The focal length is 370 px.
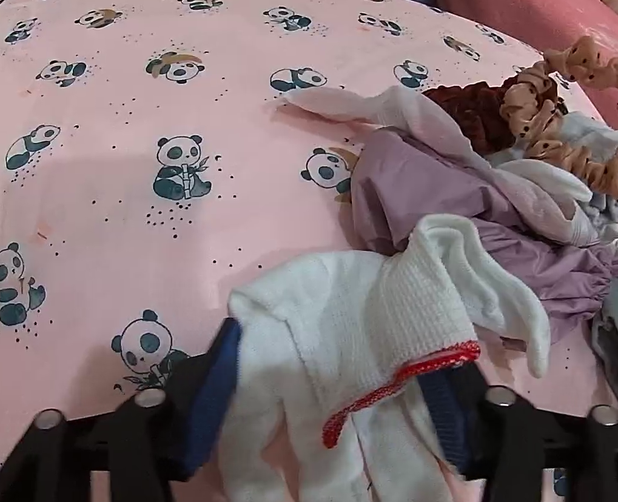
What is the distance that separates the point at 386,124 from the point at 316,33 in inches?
4.40

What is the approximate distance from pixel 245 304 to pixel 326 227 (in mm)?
49

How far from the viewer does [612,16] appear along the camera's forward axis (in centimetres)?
52.4

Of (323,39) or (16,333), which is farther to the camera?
(323,39)

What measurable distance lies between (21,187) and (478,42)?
358 millimetres

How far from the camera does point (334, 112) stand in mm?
166

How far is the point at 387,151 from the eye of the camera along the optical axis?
13.6cm

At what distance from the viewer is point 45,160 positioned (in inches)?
5.41

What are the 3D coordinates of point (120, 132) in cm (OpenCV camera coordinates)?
(-8.8, -5.4, 15.2)

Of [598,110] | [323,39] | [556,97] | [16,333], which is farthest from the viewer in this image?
[598,110]

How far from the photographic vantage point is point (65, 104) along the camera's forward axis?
0.507ft

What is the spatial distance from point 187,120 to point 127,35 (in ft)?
0.326

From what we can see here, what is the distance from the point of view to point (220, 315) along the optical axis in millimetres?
124

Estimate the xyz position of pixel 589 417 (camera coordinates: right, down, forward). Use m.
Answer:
(0.062, 0.039, 0.060)

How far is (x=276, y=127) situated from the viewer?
16.8cm

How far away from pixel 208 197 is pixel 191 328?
0.053 metres

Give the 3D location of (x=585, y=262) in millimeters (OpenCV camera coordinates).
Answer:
(116, 7, 126)

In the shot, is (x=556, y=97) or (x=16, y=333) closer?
(x=16, y=333)

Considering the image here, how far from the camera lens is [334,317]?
0.118m

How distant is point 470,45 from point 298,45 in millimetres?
166

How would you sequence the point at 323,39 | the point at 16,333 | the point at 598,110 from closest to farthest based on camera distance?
the point at 16,333
the point at 323,39
the point at 598,110

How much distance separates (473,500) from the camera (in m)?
0.106

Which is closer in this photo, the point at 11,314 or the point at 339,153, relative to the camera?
the point at 11,314
